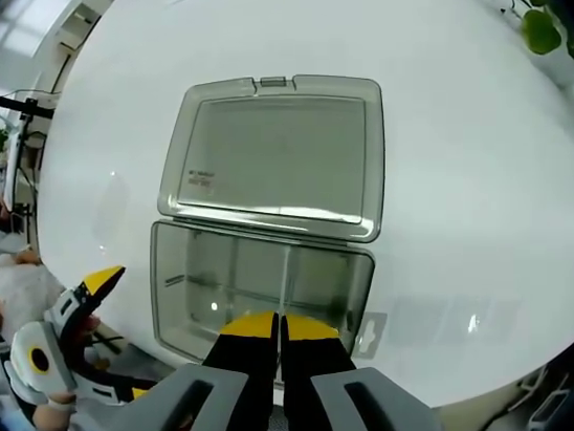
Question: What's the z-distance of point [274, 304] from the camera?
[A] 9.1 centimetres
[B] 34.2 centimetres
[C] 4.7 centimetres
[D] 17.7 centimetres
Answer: D

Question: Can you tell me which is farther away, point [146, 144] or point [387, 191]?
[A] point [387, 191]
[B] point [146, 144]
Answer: B

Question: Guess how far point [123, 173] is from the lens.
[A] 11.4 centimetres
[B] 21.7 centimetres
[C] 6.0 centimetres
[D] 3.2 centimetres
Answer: B

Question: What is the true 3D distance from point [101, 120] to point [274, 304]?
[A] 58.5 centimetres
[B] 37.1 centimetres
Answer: B

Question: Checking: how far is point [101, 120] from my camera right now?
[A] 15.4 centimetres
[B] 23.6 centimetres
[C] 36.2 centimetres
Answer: B

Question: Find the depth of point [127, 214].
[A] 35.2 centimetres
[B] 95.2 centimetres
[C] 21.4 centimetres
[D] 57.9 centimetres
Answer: C

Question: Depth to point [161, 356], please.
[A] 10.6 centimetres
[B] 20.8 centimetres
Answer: B

